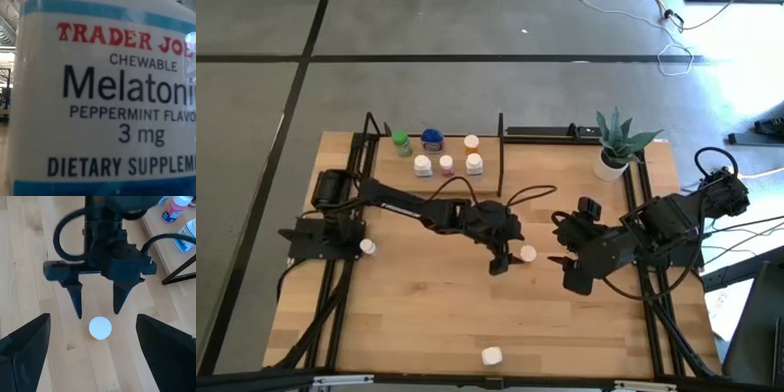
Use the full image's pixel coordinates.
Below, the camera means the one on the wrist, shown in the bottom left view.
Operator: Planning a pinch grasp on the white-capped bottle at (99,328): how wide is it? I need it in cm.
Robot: About 4.7 cm
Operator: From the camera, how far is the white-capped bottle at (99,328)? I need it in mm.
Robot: About 358 mm
